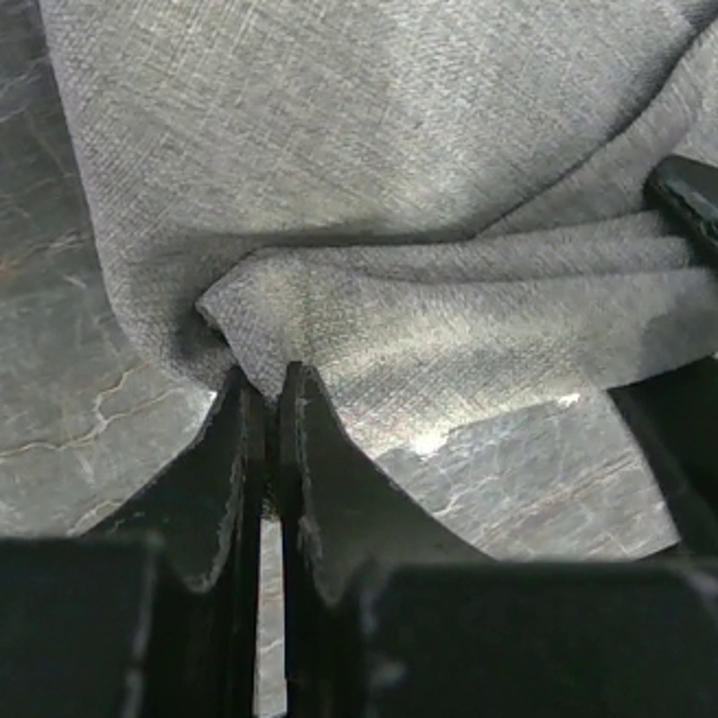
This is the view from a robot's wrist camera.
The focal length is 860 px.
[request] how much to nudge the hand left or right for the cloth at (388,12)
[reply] 1.8 centimeters to the right
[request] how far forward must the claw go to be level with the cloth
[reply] 3.7 centimeters
